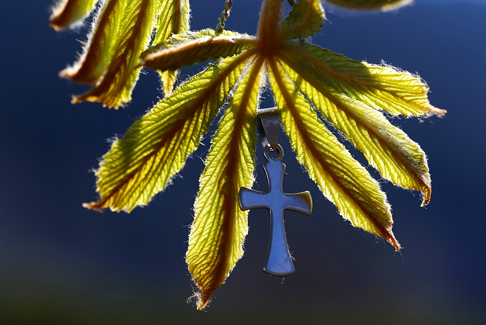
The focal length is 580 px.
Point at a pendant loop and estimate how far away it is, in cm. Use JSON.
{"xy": [269, 127], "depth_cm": 12.4}
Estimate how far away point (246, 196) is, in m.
0.115
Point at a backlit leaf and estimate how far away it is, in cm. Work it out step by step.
Pixel: (223, 191)
Endpoints: (199, 308), (260, 59)
Size in pixels = √((260 − 199)² + (308 − 59)²) = 256 px
Actual size ≈ 5.1 cm
Distance from the camera = focal length × actual size ÷ size in pixels = 580 × 5.1 ÷ 256 = 11.6 cm
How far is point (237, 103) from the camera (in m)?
0.116
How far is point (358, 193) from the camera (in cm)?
11.5
